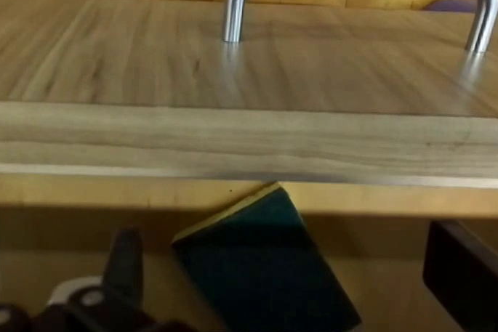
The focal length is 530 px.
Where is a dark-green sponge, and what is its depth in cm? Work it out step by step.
Location: (249, 256)
Edge pixels: (215, 310), (317, 250)
Size in pixels = √((317 − 215)² + (310 − 250)²) = 118 px
Physical size ≈ 6.7 cm
Distance from the camera = focal length × physical size ÷ size in pixels = 530 × 6.7 ÷ 118 = 30.1 cm
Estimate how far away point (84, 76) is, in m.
0.17
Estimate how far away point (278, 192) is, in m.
0.27
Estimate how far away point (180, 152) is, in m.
0.16
